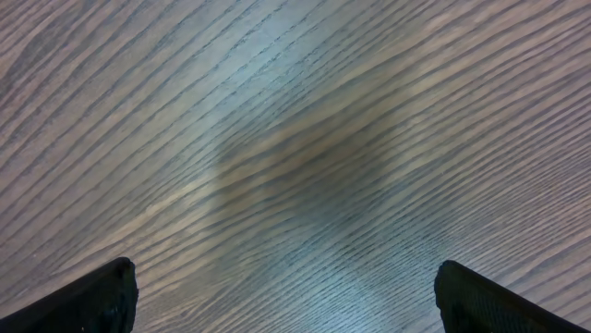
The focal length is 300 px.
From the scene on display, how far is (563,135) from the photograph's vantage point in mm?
174

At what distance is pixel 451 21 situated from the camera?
0.16m

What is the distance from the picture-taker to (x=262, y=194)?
187mm

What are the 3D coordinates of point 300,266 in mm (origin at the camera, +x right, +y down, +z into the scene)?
(5, 67, 197)

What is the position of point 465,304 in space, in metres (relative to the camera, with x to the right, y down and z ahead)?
(0.047, 0.038, 0.081)

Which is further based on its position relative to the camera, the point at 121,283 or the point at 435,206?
the point at 435,206

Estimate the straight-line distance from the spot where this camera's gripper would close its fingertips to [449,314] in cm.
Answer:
4.8

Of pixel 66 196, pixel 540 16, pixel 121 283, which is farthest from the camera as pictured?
pixel 66 196

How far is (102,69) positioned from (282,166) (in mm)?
120

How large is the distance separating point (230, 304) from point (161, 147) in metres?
0.12

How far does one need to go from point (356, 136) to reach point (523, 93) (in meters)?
0.10

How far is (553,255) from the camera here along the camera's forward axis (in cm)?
19.1

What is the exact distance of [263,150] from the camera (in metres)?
0.18

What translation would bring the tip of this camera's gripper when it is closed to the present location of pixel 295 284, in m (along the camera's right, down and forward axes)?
(0.002, 0.045, 0.105)

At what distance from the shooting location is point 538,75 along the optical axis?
0.17 metres

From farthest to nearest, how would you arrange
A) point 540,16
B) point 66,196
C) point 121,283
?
1. point 66,196
2. point 540,16
3. point 121,283

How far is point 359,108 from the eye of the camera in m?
0.17

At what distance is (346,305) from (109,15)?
231 millimetres

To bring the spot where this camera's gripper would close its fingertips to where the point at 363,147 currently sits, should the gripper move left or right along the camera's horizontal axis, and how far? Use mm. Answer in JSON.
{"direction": "right", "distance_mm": 42}

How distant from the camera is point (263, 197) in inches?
7.39

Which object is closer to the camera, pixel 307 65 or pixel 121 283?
pixel 121 283

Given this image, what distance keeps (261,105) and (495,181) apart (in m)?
0.15

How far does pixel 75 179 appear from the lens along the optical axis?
18.9cm

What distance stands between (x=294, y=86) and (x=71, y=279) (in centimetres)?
20.0

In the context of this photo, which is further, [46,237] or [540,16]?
[46,237]

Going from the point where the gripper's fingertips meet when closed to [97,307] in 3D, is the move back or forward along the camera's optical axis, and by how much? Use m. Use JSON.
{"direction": "back", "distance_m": 0.022}

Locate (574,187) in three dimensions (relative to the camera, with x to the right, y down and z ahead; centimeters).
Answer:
(17.2, 1.3, 18.1)
